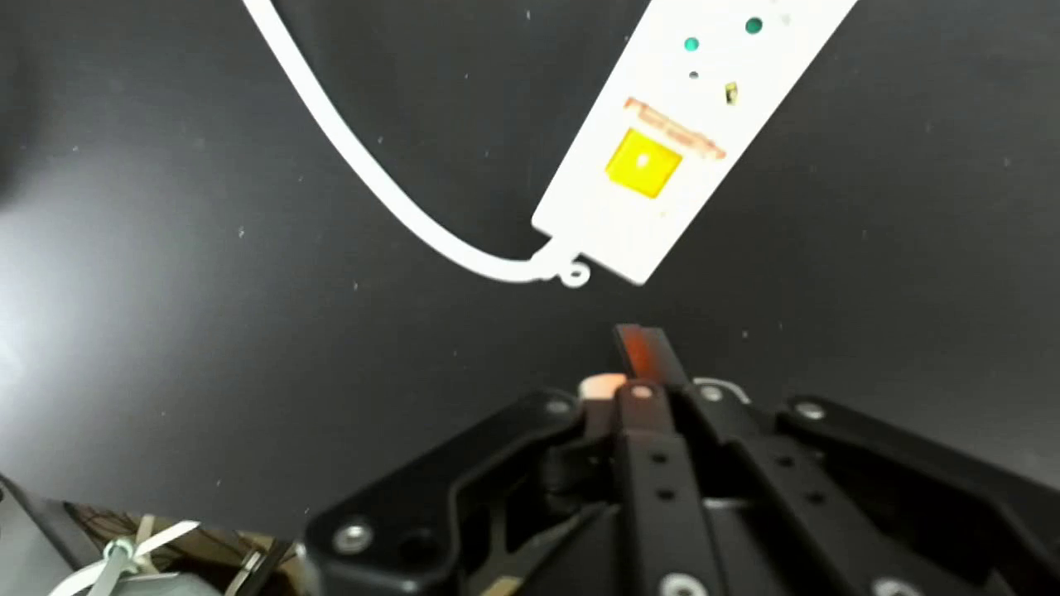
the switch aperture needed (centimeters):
2
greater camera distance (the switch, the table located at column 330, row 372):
table
